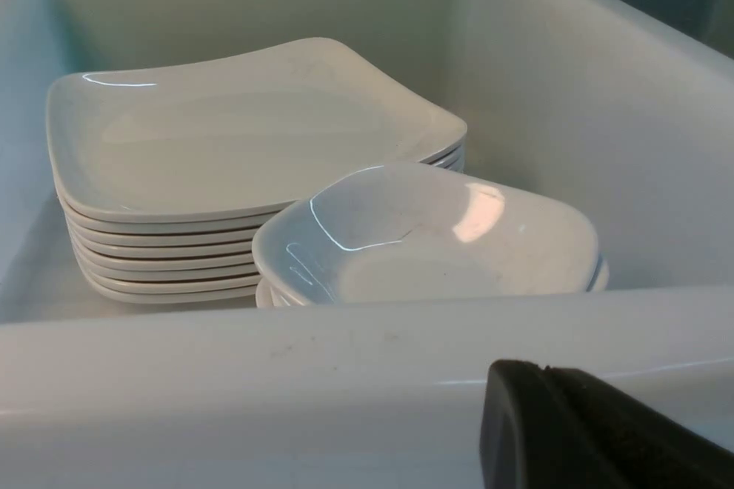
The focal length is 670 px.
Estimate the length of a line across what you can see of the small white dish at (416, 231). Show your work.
Real size ≈ 12.8 cm
Edge pixels: (254, 237), (591, 224)
Size in the image = √((591 - 254)² + (237 - 224)²) = 337 px
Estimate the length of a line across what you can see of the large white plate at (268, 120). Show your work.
Real size ≈ 22.9 cm
Edge pixels: (52, 161), (433, 103)
Size in the image = √((433 - 52)² + (161 - 103)²) = 385 px
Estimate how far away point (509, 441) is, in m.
0.098
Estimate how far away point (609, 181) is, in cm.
33.0
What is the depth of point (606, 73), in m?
0.332
